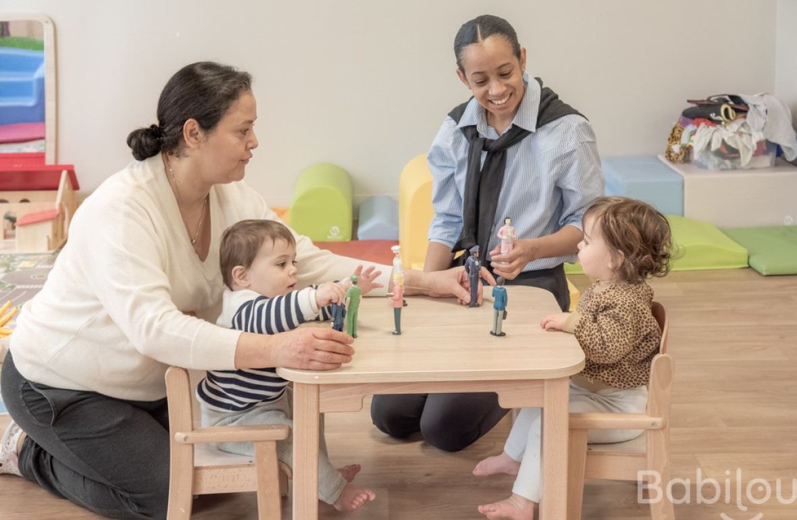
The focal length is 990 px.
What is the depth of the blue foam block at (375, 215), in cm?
481.2
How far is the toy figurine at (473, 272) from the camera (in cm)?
239.1
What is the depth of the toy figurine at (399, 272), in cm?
221.7
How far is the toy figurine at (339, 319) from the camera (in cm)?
216.6
